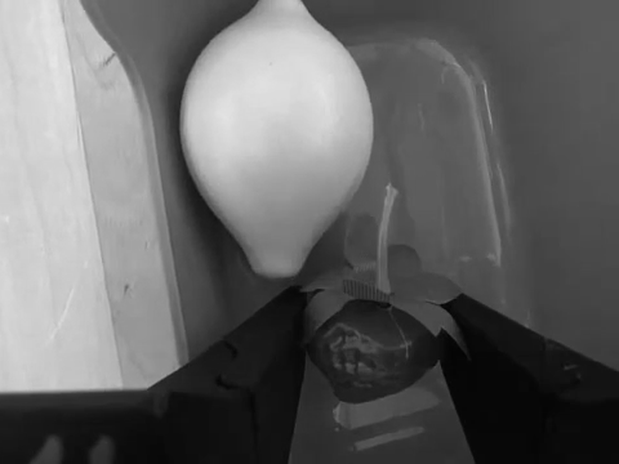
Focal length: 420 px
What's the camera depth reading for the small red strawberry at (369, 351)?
84 millimetres

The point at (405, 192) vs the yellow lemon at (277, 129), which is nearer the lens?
the yellow lemon at (277, 129)

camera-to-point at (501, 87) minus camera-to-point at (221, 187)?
29 millimetres

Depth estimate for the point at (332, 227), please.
117 millimetres

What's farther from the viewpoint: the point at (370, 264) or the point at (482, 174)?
the point at (482, 174)

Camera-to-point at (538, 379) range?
59 millimetres

